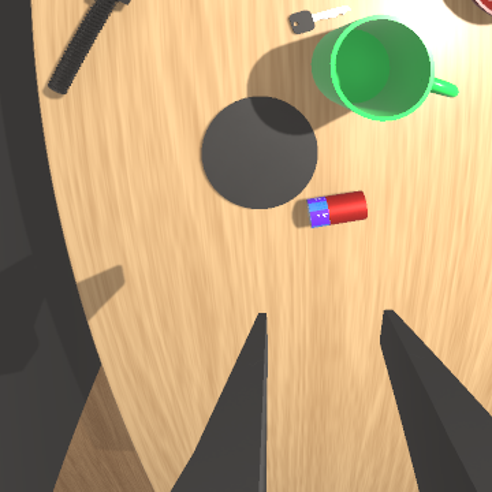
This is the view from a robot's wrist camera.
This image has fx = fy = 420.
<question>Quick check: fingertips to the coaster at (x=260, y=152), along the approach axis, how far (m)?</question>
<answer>0.236 meters.</answer>
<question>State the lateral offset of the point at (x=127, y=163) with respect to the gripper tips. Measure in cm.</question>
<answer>Left by 14.8 centimeters.</answer>
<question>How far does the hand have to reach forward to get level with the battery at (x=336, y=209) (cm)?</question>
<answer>21.9 centimeters.</answer>
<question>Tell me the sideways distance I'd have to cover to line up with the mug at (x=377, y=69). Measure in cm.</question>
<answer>Right by 6.9 centimeters.</answer>
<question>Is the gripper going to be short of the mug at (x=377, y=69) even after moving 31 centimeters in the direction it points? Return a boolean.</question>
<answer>False</answer>
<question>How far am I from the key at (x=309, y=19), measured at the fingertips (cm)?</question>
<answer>26.8 centimeters.</answer>
